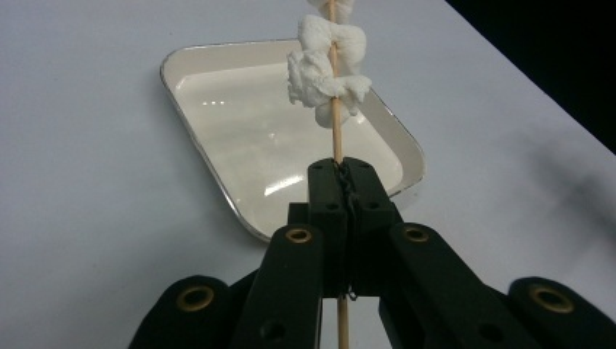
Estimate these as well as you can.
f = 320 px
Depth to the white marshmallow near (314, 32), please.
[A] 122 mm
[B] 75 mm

[A] 122 mm

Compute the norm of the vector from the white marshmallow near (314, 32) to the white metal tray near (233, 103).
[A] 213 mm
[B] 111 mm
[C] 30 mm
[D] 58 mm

[B] 111 mm

